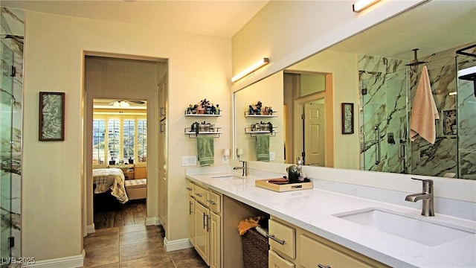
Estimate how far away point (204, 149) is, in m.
3.402
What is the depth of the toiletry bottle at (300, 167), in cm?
228.9
